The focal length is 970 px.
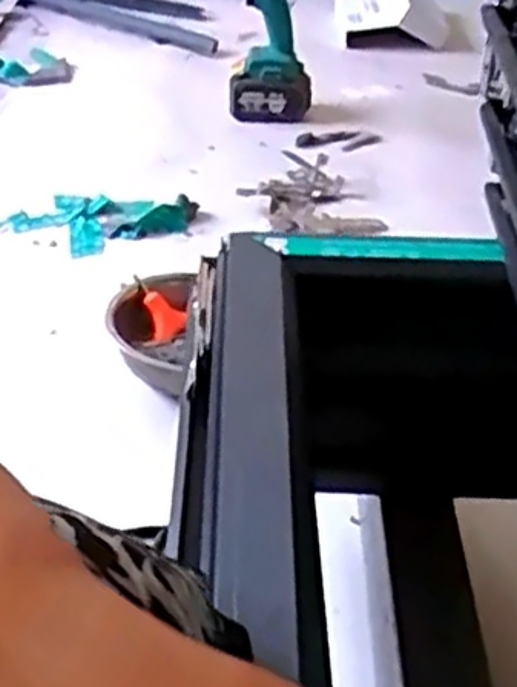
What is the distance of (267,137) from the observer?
142.8 centimetres

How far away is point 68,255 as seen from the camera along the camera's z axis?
116.9 centimetres

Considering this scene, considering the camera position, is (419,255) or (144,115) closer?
(419,255)

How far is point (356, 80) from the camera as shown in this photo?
1.639m

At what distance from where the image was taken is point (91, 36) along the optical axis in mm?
1793

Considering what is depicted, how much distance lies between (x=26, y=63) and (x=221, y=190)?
0.545 m

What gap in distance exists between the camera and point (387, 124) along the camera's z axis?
1.490 meters

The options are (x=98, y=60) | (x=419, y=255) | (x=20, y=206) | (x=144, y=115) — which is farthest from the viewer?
(x=98, y=60)

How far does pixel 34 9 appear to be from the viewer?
1854mm

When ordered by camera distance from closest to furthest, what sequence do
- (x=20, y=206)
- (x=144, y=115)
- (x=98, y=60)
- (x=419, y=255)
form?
(x=419, y=255) < (x=20, y=206) < (x=144, y=115) < (x=98, y=60)

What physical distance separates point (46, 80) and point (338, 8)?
1.946ft

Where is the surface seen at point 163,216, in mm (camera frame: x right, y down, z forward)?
(-120, -160, 1223)

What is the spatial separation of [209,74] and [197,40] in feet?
0.373

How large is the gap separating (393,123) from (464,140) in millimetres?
137

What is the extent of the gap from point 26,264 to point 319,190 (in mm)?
410

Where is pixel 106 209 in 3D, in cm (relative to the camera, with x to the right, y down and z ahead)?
(-19.5, -17.3, 124.1)

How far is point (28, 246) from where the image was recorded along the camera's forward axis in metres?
1.180

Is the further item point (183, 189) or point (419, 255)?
point (183, 189)

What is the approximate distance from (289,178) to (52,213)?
33.2 centimetres

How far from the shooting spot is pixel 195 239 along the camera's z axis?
3.968 ft

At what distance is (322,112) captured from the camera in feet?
5.097

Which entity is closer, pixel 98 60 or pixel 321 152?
pixel 321 152

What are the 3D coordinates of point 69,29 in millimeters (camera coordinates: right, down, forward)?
(-357, -594, 1825)
